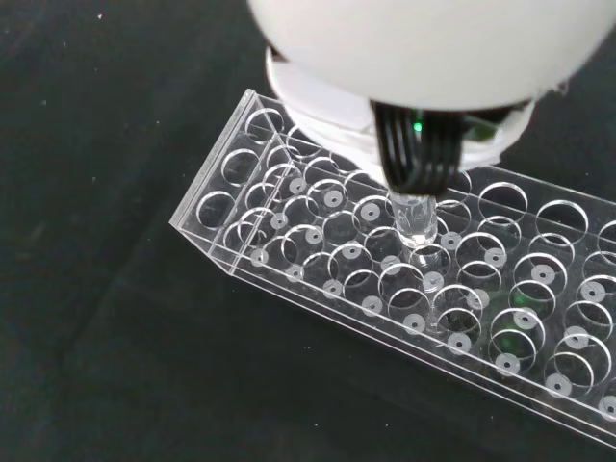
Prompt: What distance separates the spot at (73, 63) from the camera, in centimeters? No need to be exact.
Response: 42 centimeters

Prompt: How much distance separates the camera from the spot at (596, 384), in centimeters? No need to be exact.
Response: 27 centimeters

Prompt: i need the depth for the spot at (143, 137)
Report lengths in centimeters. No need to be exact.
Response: 38 centimeters

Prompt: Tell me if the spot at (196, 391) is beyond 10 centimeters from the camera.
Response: Yes

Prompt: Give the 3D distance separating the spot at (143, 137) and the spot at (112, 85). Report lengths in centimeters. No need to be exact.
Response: 5 centimeters

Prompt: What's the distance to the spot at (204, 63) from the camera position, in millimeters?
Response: 395 millimeters

